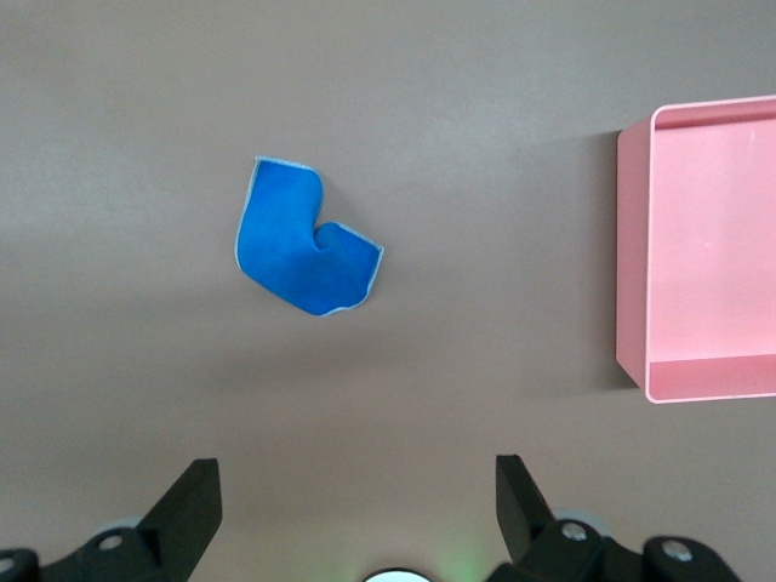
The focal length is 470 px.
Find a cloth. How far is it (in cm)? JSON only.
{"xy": [301, 254], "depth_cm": 53.6}
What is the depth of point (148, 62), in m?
0.572
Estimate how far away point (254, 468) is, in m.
0.675
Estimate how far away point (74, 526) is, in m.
0.708
